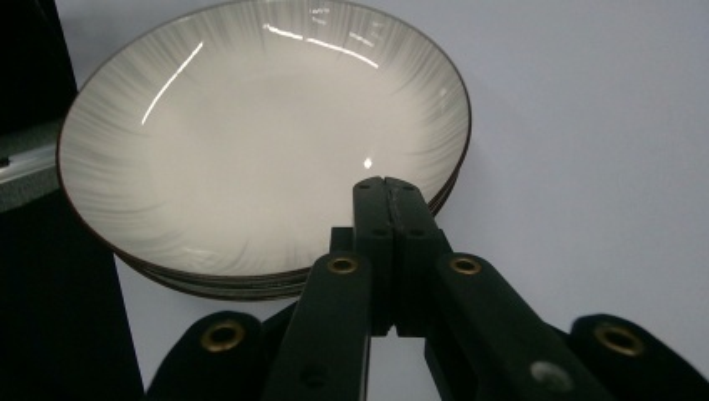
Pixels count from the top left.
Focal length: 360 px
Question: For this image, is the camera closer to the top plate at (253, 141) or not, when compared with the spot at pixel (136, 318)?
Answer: Nope

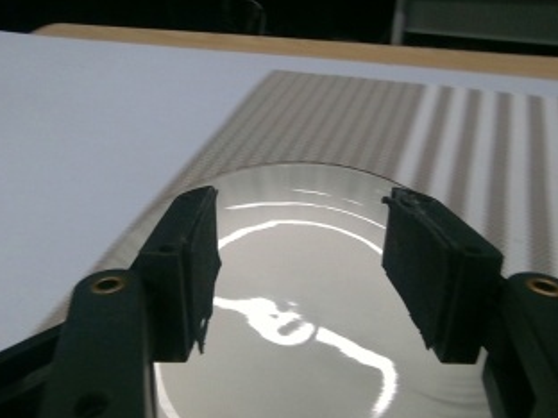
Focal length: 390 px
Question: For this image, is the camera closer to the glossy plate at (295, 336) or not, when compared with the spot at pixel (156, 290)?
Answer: Nope

